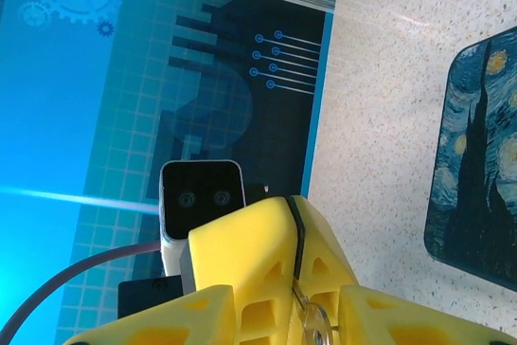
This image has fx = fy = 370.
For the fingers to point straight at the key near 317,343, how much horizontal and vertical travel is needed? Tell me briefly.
About 0.9 cm right and 1.6 cm down.
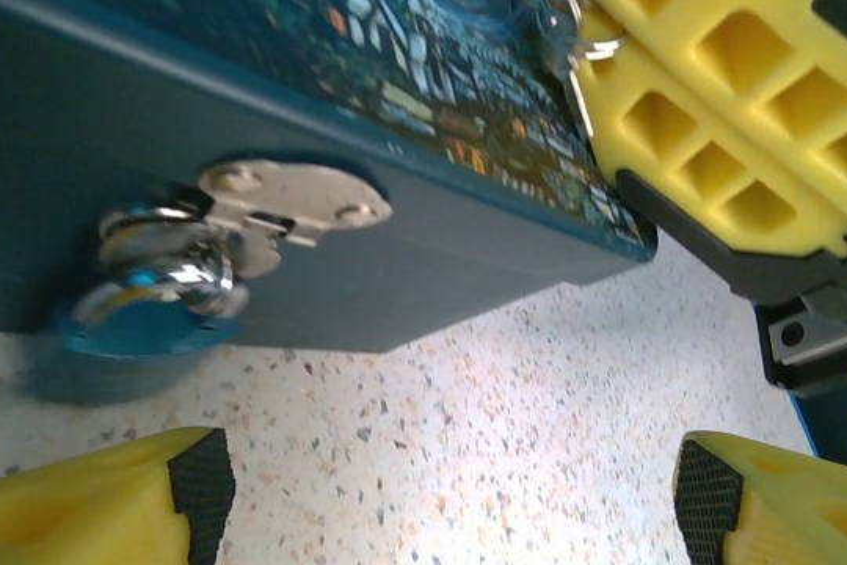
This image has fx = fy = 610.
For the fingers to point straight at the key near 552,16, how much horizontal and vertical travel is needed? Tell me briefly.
About 1.6 cm right and 6.0 cm up.
